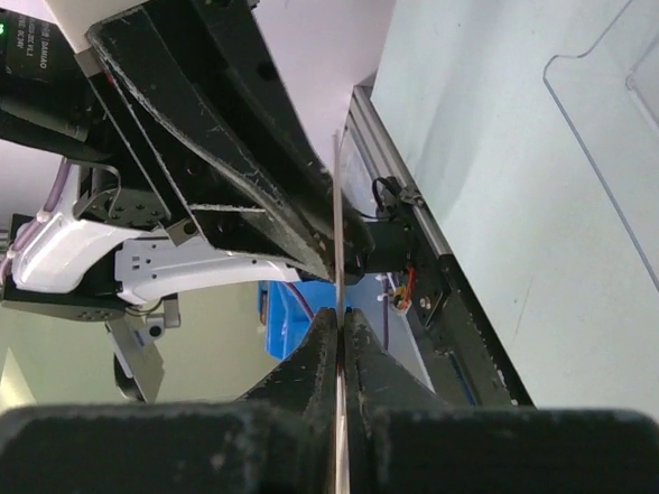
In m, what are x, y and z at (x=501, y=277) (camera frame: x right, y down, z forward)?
(0.152, 0.027, 0.421)

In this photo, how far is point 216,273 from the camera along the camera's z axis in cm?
52.0

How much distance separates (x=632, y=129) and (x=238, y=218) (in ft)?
0.811

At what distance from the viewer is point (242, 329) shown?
4.674 ft

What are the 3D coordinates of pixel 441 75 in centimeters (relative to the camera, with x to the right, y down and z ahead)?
(11.9, -18.3, 51.3)

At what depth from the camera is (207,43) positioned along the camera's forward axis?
186mm

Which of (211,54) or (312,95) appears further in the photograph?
(312,95)

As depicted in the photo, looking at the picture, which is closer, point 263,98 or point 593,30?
point 263,98

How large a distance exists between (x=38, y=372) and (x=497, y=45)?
1.441 meters

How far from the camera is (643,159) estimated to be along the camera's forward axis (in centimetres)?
28.4

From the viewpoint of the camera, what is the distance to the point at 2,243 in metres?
0.810

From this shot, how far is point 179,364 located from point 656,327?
4.308ft

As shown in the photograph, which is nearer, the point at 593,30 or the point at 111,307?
the point at 593,30

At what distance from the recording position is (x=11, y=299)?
18.29 inches

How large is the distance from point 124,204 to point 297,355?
264mm

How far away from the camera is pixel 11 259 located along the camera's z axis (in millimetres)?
470

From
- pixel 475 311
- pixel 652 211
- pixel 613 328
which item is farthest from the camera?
pixel 475 311

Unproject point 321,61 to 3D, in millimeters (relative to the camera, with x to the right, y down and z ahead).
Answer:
(-12, -277, 724)

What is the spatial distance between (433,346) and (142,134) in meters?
0.413

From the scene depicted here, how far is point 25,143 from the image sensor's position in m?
0.266

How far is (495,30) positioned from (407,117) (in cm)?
18.5

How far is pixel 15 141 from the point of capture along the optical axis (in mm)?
262

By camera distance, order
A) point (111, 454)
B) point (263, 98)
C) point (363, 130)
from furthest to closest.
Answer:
1. point (363, 130)
2. point (263, 98)
3. point (111, 454)
